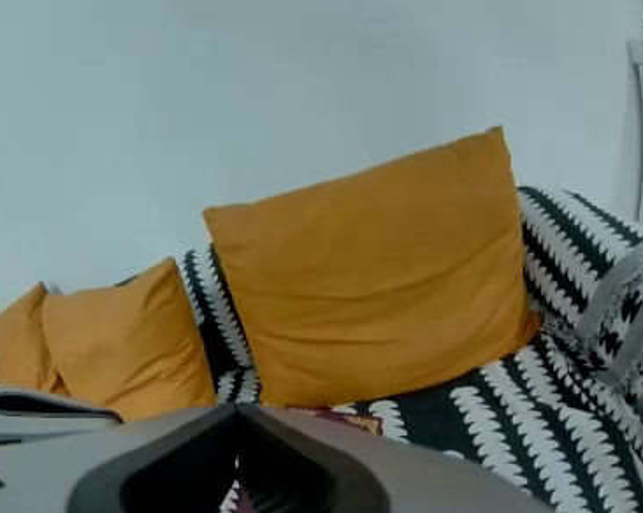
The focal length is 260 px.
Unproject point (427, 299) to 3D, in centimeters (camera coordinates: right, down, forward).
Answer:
(15.9, 6.1, 39.5)

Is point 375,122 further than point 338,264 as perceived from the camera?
Yes

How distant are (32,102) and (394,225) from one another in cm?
83.2

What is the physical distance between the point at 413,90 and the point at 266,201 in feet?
1.294

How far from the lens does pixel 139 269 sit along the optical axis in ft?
1.806

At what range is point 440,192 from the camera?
1.294 ft

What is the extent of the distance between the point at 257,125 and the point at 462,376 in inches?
22.82

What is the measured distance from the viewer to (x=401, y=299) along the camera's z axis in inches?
15.45

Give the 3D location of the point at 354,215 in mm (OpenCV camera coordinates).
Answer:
(48, -59, 390)

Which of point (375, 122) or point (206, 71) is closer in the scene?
point (206, 71)

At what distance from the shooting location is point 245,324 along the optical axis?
430 mm

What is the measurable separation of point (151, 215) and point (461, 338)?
647 mm

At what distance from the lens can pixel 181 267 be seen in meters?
0.518

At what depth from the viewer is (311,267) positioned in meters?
0.385

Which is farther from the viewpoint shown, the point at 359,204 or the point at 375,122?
the point at 375,122

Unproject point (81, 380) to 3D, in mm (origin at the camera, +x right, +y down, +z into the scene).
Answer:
(-470, 255, 351)

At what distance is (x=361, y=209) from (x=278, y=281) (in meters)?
0.161

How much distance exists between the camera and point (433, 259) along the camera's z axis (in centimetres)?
39.2

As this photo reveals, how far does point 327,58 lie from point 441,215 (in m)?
0.362

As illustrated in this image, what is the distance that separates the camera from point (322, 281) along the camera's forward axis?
38.7 cm

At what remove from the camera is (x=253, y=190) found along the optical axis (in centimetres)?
53.8
